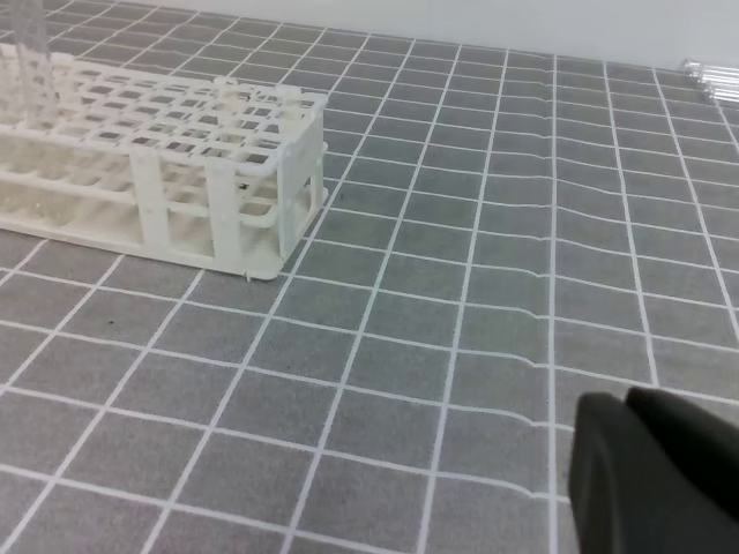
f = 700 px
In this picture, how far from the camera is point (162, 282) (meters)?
~0.377 m
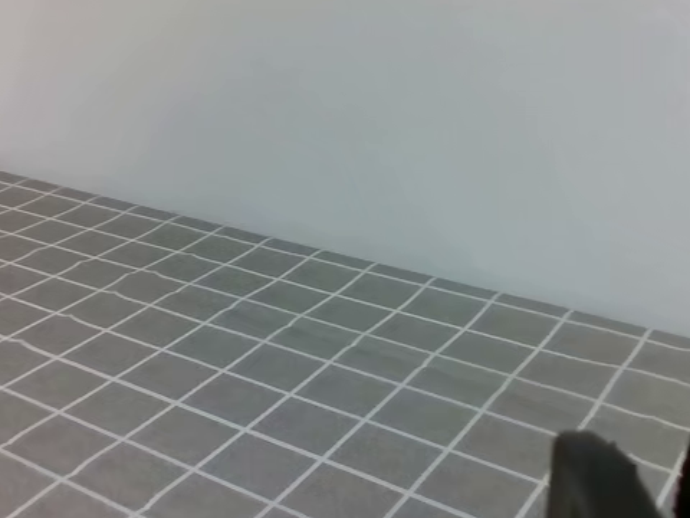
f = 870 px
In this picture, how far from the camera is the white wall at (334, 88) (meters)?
~0.613 m
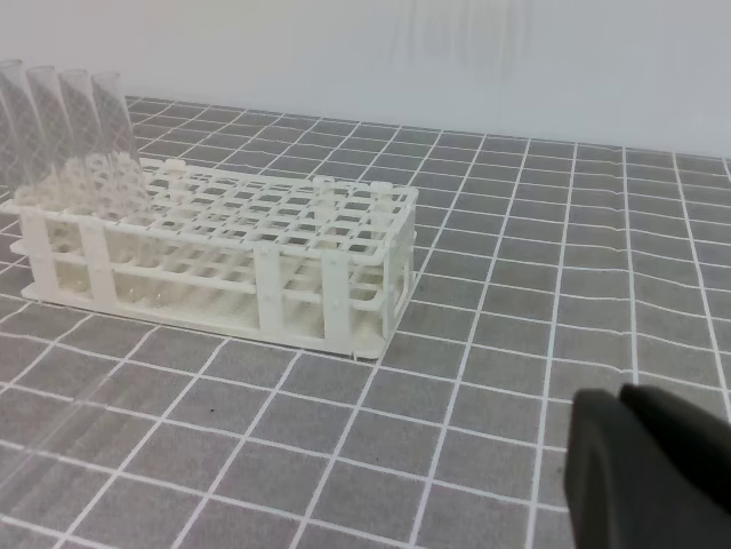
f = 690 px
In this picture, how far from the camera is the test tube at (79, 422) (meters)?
~0.361 m
